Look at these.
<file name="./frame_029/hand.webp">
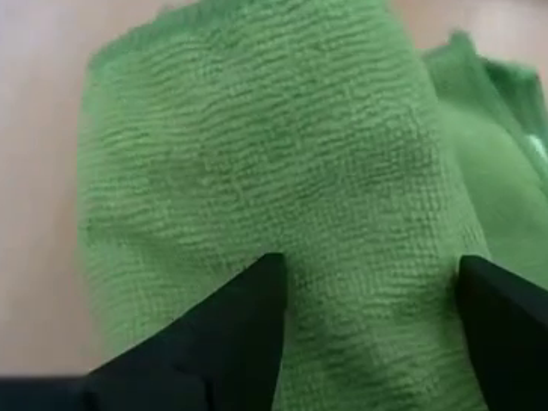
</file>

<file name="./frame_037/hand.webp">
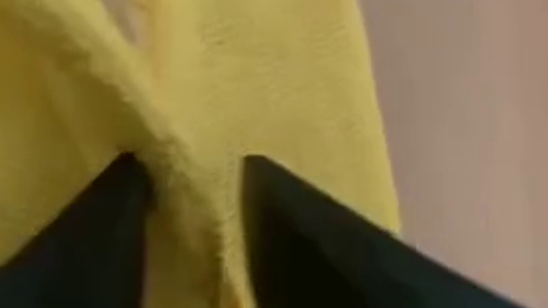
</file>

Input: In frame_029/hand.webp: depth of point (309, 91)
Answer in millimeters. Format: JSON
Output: {"estimate_mm": 104}
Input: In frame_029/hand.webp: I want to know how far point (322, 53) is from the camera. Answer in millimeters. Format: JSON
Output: {"estimate_mm": 104}
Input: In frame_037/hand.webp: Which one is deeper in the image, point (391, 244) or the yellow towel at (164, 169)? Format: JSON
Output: {"estimate": "yellow towel at (164, 169)"}
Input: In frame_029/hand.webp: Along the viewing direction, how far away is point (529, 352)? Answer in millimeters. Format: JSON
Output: {"estimate_mm": 72}
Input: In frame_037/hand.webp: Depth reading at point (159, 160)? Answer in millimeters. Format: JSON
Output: {"estimate_mm": 99}
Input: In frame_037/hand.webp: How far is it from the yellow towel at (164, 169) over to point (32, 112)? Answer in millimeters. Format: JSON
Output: {"estimate_mm": 27}
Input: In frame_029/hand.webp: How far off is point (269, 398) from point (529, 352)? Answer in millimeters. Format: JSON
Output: {"estimate_mm": 47}
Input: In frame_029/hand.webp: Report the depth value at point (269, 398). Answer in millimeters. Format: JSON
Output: {"estimate_mm": 92}
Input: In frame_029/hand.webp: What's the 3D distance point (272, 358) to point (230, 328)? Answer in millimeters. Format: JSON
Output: {"estimate_mm": 24}
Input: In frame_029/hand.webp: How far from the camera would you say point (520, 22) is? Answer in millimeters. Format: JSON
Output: {"estimate_mm": 152}
